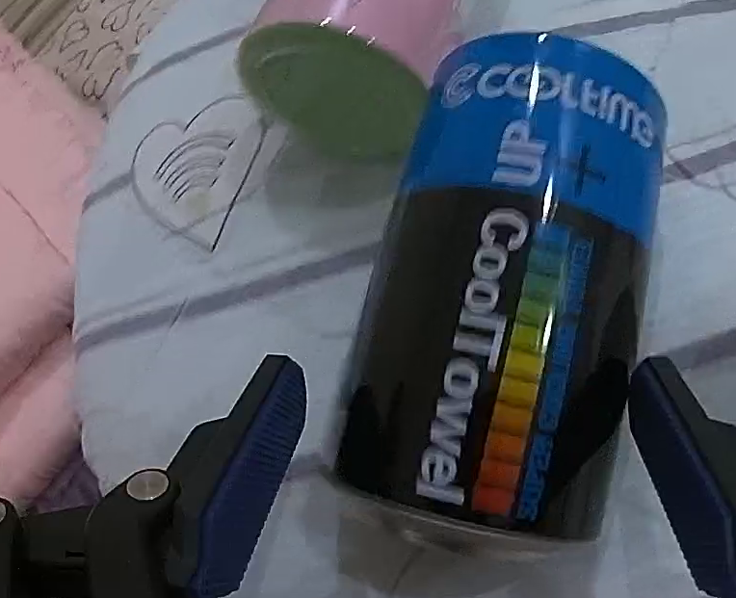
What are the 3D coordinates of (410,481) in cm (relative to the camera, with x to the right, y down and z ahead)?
(0.7, 3.2, 10.1)

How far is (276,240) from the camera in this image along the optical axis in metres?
0.201

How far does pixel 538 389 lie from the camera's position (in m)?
0.100

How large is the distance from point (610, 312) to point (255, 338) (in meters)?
0.117

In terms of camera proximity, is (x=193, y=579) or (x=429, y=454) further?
(x=429, y=454)

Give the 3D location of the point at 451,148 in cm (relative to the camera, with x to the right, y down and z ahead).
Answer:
(1.7, -3.0, 11.7)

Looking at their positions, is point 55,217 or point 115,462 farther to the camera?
point 55,217

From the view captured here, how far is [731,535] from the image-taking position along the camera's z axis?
65 millimetres

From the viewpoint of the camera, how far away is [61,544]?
77 mm

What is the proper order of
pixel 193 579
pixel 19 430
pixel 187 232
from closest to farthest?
pixel 193 579 → pixel 187 232 → pixel 19 430

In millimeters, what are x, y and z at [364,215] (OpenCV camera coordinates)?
(-1, -27, 194)

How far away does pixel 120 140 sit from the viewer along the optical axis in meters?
0.249

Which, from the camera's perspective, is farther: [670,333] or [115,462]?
[115,462]

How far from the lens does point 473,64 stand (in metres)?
0.120

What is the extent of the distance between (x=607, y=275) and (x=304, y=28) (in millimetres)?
105

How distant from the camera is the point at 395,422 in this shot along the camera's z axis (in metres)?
0.105

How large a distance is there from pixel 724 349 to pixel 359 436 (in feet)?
0.348

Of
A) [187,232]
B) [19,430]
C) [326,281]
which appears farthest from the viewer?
[19,430]

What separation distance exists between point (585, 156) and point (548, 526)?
71 millimetres

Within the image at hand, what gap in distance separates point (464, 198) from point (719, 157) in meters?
0.110

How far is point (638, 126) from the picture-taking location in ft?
0.375

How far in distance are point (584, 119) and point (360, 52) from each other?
2.73 inches

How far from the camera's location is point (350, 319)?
182mm
